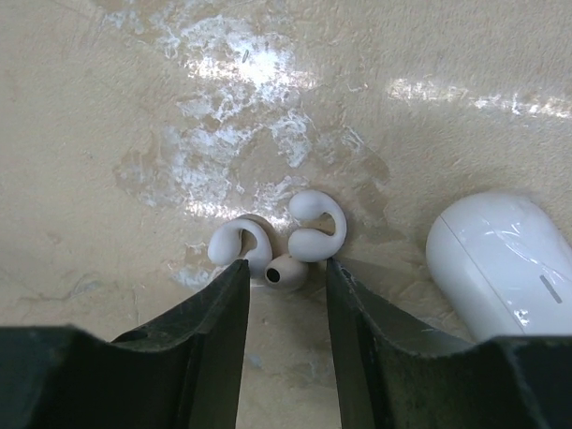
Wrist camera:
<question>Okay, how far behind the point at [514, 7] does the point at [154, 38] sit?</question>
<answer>4.2 centimeters</answer>
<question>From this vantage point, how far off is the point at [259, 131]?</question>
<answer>15.0 centimeters</answer>
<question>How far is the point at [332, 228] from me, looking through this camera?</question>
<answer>14.7 centimeters</answer>
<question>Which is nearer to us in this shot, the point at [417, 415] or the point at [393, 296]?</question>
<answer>the point at [417, 415]</answer>
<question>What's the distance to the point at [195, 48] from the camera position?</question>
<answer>15.2 centimeters</answer>
